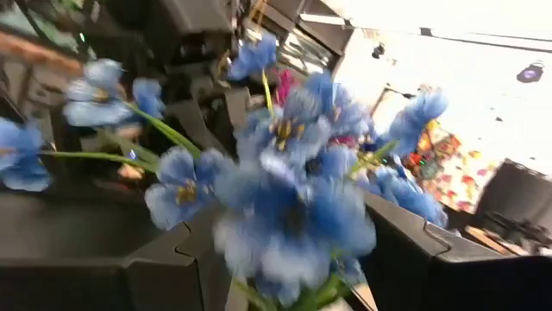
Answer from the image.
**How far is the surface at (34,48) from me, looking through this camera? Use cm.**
116.2

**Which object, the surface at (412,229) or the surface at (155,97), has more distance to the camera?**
surface at (155,97)

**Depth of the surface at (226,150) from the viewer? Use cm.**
20.8

